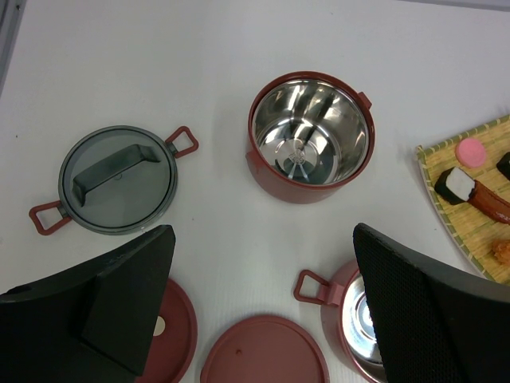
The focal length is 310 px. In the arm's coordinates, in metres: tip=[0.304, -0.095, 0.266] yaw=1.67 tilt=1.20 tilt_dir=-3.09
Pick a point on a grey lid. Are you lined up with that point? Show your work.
Grey lid: at (117, 183)
Spot straight below the gripper: (238, 271)
Error right in the picture ~ -0.155 m
Error up in the picture ~ 0.104 m
Picture right, in the arm's axes = (cos(yaw), sin(yaw)) = (cos(1.67), sin(1.67)) = (-0.099, 0.995)
Picture up, in the arm's axes = (-sin(yaw), cos(yaw)) = (-0.995, -0.099)
Move = error right * picture right + error up * picture up = -0.155 * (-0.099, 0.995) + 0.104 * (-0.995, -0.099) = (-0.088, -0.165) m
Goal = tip + move = (0.304, -0.095) + (-0.088, -0.165) = (0.216, -0.260) m
Length of the move = sqrt((-0.088)**2 + (-0.165)**2) = 0.187 m
Lined up (within 0.02 m)? 0.187 >= 0.02, so no
